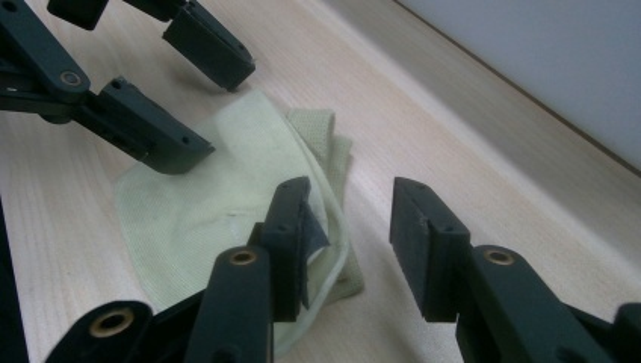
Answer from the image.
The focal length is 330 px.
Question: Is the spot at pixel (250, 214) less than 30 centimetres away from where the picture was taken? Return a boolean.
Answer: true

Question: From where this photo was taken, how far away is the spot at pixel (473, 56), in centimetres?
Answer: 16.8 centimetres

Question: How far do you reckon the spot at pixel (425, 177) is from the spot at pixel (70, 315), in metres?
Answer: 0.155 metres

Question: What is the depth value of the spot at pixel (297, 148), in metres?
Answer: 0.109 metres

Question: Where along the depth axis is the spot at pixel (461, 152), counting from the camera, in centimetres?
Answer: 14.4 centimetres

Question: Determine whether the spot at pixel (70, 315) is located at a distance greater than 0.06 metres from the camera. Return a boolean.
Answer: true

